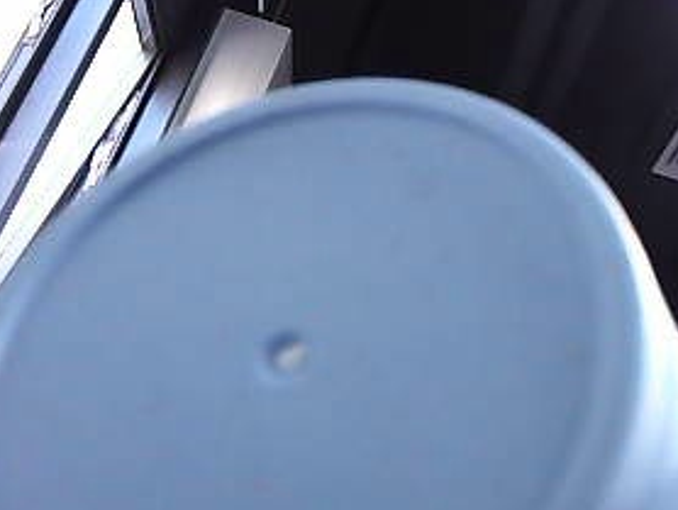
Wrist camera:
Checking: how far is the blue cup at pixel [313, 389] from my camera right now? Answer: 0.088 meters
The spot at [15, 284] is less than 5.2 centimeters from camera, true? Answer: no
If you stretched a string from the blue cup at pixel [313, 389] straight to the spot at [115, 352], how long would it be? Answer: 0.018 meters
